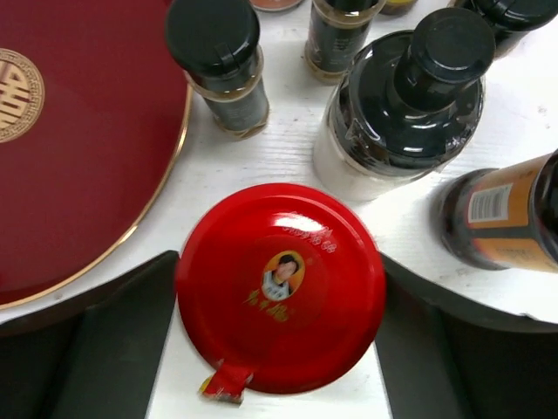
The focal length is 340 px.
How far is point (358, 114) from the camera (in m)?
0.14
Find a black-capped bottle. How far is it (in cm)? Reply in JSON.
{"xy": [404, 111], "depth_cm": 12.5}
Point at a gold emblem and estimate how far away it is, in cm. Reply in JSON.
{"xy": [22, 86], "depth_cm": 24.5}
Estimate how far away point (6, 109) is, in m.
0.24
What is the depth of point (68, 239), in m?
0.24
